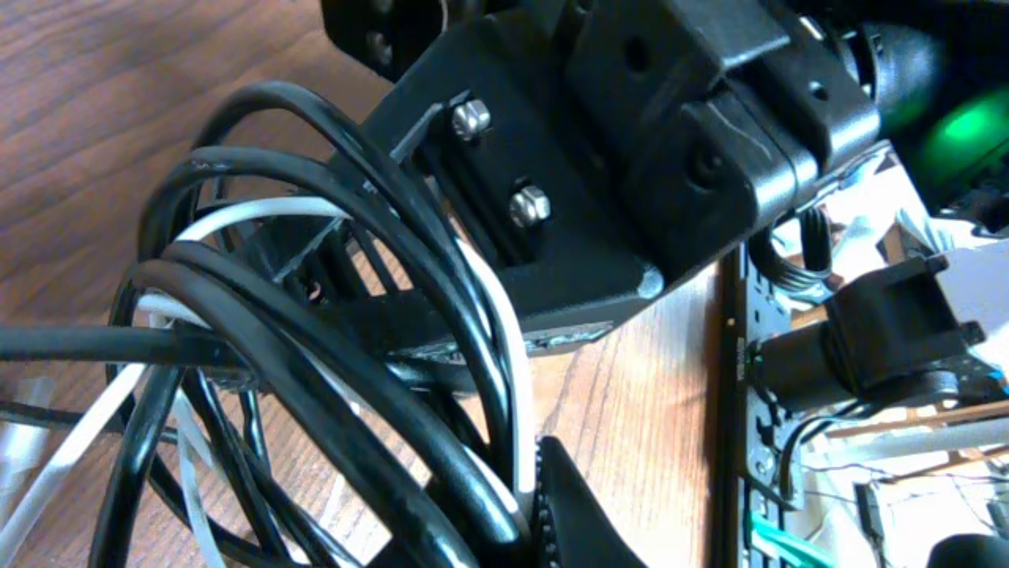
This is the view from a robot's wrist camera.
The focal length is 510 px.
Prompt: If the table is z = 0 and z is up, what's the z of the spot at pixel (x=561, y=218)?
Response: Its height is 0.189 meters.

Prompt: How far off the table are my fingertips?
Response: The tips are 0.158 meters up.

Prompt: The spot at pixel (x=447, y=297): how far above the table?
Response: Its height is 0.180 meters.

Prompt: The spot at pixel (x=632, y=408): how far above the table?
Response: Its height is 0.000 meters.

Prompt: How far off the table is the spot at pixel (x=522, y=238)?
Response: It's 0.182 meters up.

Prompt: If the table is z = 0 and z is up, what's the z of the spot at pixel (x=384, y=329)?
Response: Its height is 0.166 meters.

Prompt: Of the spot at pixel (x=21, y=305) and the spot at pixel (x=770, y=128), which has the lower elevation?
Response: It's the spot at pixel (x=21, y=305).

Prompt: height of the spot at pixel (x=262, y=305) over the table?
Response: It's 0.167 meters up.

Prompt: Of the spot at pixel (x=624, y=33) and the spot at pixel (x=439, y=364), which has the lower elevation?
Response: It's the spot at pixel (x=439, y=364).

